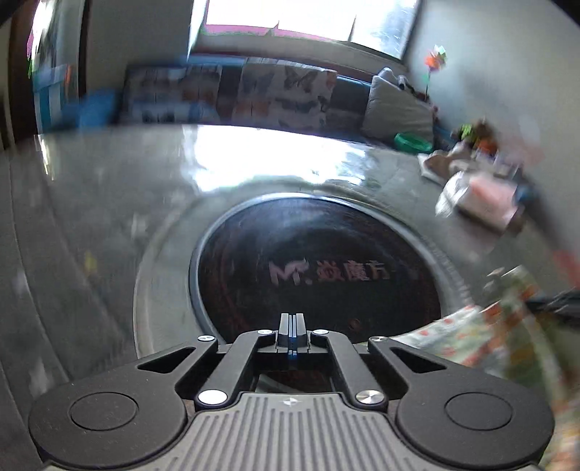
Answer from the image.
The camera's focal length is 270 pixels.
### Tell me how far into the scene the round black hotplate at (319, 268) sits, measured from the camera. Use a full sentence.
From the viewpoint of this photo, the round black hotplate at (319, 268) is 9.6 inches away.

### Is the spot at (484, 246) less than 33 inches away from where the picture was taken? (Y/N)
Y

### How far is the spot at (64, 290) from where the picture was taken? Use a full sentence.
From where the picture was taken, the spot at (64, 290) is about 6.4 inches away.

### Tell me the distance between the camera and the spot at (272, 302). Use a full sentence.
The photo places the spot at (272, 302) at a depth of 8.1 inches.

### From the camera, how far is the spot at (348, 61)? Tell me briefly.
The spot at (348, 61) sits 88.3 inches from the camera.

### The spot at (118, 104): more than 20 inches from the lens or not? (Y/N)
Y

